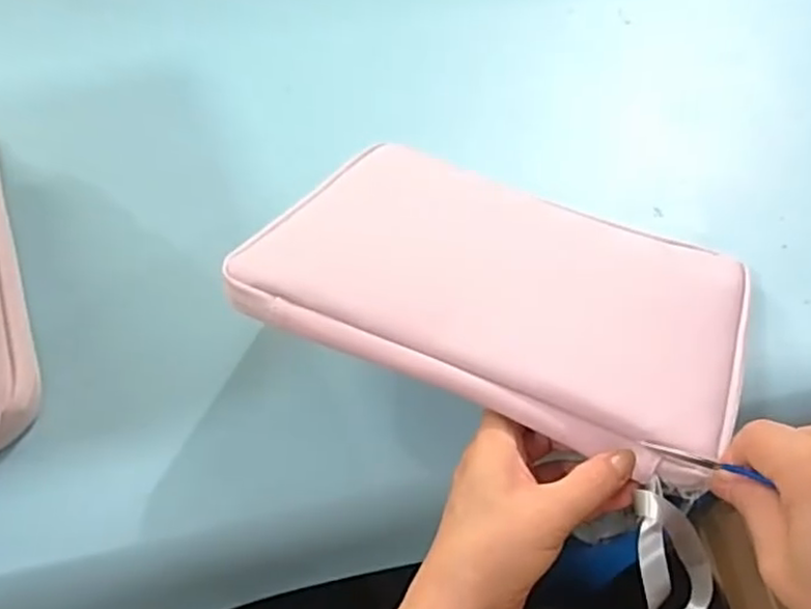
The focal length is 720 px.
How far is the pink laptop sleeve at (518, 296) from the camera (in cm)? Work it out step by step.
Endpoints: (257, 233), (733, 428)
Physical size ≈ 30.6 cm
Apparent size = sqrt((733 - 257)^2 + (428 - 233)^2) = 514 px
Depth = focal length * physical size / apparent size = 720 * 30.6 / 514 = 42.9 cm
